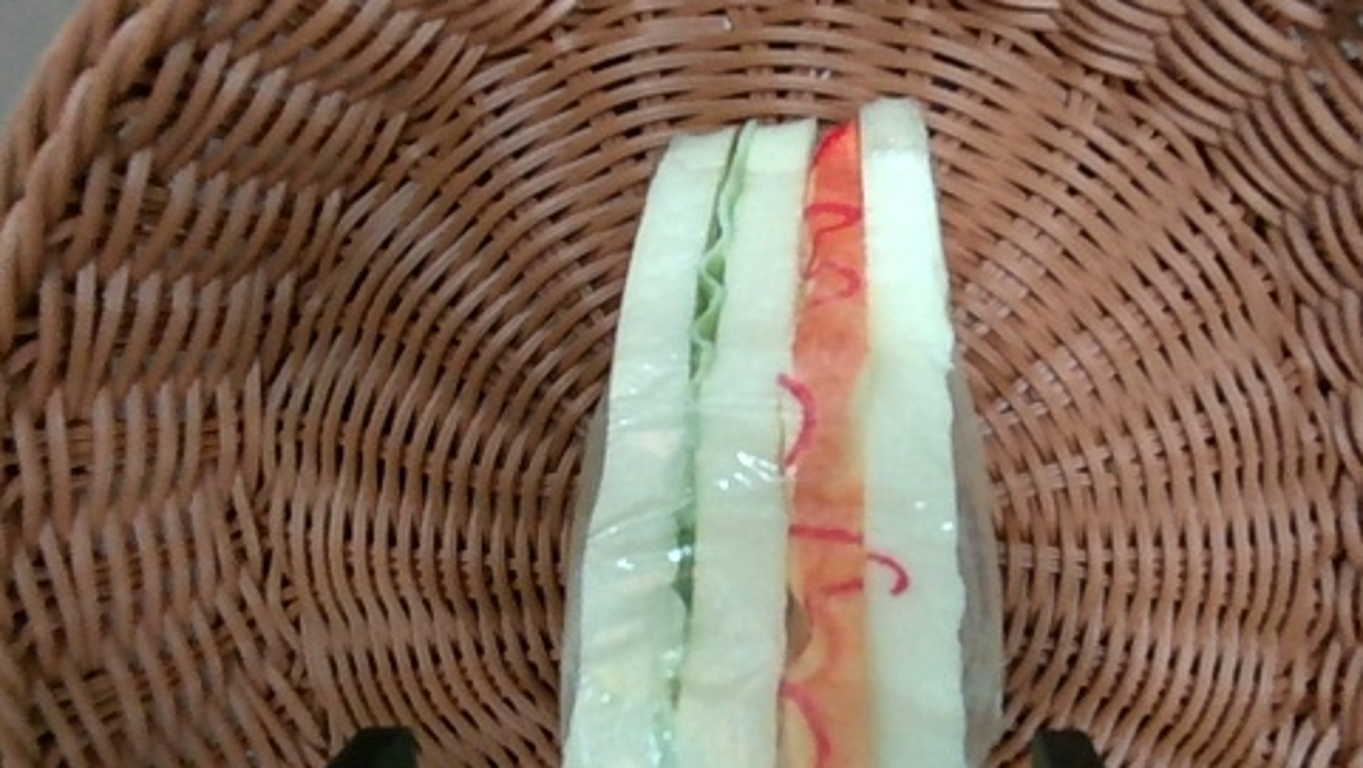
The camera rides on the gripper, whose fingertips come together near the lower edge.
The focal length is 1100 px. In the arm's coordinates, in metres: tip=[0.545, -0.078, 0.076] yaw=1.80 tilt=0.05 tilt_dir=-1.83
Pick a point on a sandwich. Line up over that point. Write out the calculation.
Sandwich: at (783, 641)
Where the gripper would land: (733, 752)
Error right in the picture ≈ 0.010 m
Error up in the picture ≈ 0.027 m
Picture right, in the arm's axes = (cos(yaw), sin(yaw)) = (cos(1.80), sin(1.80)) = (-0.227, 0.974)
Picture up, in the arm's axes = (-sin(yaw), cos(yaw)) = (-0.974, -0.227)
Move = error right · picture right + error up · picture up = 0.010 · (-0.227, 0.974) + 0.027 · (-0.974, -0.227) = (-0.029, 0.004) m
New position = tip + move = (0.545, -0.078) + (-0.029, 0.004) = (0.516, -0.074) m
Distance to move = √((-0.029)² + 0.004²) = 0.029 m
Lined up already (within 0.02 m)? 0.029 ≥ 0.02, so no
